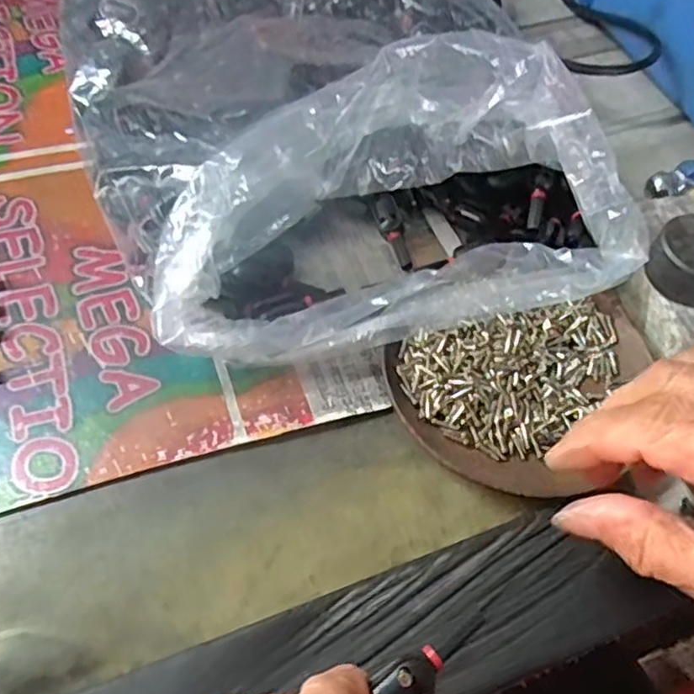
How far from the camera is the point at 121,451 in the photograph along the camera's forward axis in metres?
0.261

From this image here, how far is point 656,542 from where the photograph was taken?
0.630ft

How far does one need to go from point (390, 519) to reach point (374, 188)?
0.159 meters

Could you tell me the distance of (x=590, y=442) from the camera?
0.661ft

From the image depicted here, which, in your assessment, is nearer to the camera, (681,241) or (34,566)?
(34,566)

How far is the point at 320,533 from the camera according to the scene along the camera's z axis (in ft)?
0.822

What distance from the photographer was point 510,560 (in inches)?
9.40

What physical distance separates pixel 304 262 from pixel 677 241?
6.56 inches

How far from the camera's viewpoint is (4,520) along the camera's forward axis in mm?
245

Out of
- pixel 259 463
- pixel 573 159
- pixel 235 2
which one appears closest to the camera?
pixel 259 463

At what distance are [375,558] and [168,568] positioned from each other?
0.245 feet

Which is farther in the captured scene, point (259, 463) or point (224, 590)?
point (259, 463)

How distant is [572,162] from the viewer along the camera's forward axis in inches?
11.60

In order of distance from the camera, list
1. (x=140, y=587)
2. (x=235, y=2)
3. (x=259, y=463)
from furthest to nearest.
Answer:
(x=235, y=2) → (x=259, y=463) → (x=140, y=587)

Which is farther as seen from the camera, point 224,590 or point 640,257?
point 640,257

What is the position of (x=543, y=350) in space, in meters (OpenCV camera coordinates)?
(0.085, 0.002, 0.285)

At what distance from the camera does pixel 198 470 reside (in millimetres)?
258

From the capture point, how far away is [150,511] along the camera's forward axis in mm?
248

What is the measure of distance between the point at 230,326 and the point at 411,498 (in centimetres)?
9.9

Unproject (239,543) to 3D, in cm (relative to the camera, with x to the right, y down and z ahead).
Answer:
(-4.0, 7.3, 24.5)

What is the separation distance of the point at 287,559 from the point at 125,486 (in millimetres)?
67

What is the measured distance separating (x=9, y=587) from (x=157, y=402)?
8.4 centimetres

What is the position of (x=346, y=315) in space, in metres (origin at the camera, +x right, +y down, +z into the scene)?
(0.000, -0.013, 0.277)
